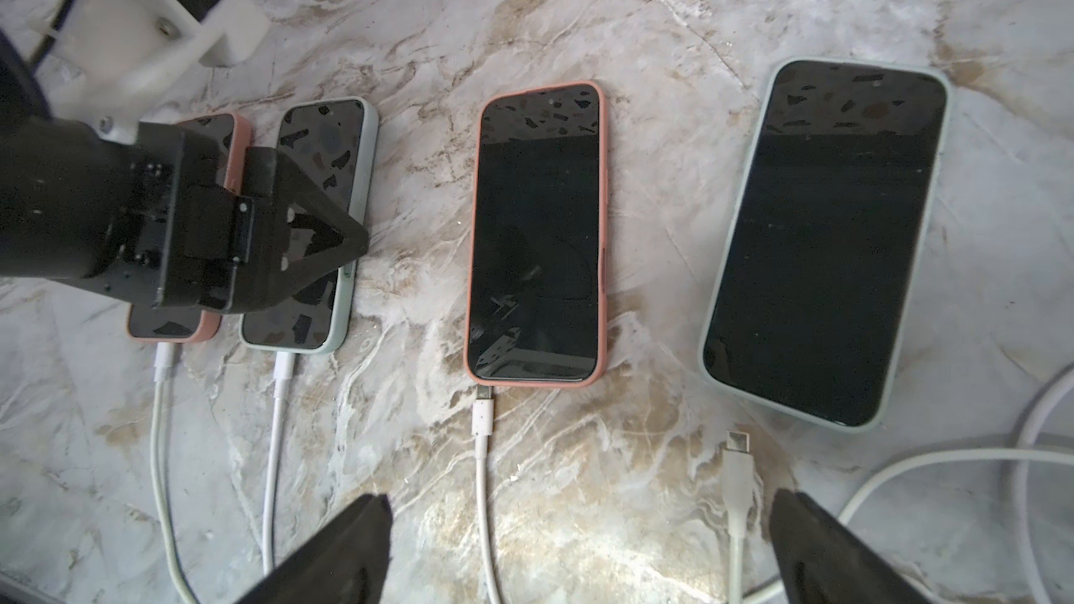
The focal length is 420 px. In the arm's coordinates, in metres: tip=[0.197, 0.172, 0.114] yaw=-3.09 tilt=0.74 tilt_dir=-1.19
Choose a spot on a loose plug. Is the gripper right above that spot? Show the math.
Loose plug: at (736, 461)
Spot straight below the gripper: (650, 448)
Offset right in the image ≈ 0.035 m
Offset up in the image ≈ 0.001 m
Image right, in the arm's axes = (cos(yaw), sin(yaw)) = (cos(-3.09), sin(-3.09)) = (-0.999, -0.052)
Image up, in the arm's axes = (-sin(yaw), cos(yaw)) = (0.052, -0.999)
Move = offset right × image right + offset up × image up = 0.035 × (-0.999, -0.052) + 0.001 × (0.052, -0.999) = (-0.035, -0.003) m
New position = tip + move = (0.197, 0.172) + (-0.035, -0.003) = (0.162, 0.169) m
Length of the move = √((-0.035)² + (-0.003)²) = 0.035 m
Lined up (within 0.02 m)? 0.035 ≥ 0.02, so no
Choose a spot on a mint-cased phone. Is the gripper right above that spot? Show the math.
Mint-cased phone: at (321, 140)
Spot straight below the gripper: (650, 448)
Offset right in the image ≈ -0.199 m
Offset up in the image ≈ 0.162 m
Image right, in the arm's axes = (cos(yaw), sin(yaw)) = (cos(-3.09), sin(-3.09)) = (-0.999, -0.052)
Image up, in the arm's axes = (-sin(yaw), cos(yaw)) = (0.052, -0.999)
Move = offset right × image right + offset up × image up = -0.199 × (-0.999, -0.052) + 0.162 × (0.052, -0.999) = (0.207, -0.151) m
New position = tip + move = (0.197, 0.172) + (0.207, -0.151) = (0.404, 0.021) m
Length of the move = √(0.207² + (-0.151)²) = 0.256 m
Lined up (within 0.02 m)? 0.256 ≥ 0.02, so no
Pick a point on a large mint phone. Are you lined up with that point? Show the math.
Large mint phone: at (823, 241)
Spot straight below the gripper: (650, 448)
Offset right in the image ≈ 0.076 m
Offset up in the image ≈ 0.082 m
Image right, in the arm's axes = (cos(yaw), sin(yaw)) = (cos(-3.09), sin(-3.09)) = (-0.999, -0.052)
Image up, in the arm's axes = (-sin(yaw), cos(yaw)) = (0.052, -0.999)
Move = offset right × image right + offset up × image up = 0.076 × (-0.999, -0.052) + 0.082 × (0.052, -0.999) = (-0.072, -0.086) m
New position = tip + move = (0.197, 0.172) + (-0.072, -0.086) = (0.125, 0.086) m
Length of the move = √((-0.072)² + (-0.086)²) = 0.112 m
Lined up (within 0.02 m)? 0.112 ≥ 0.02, so no
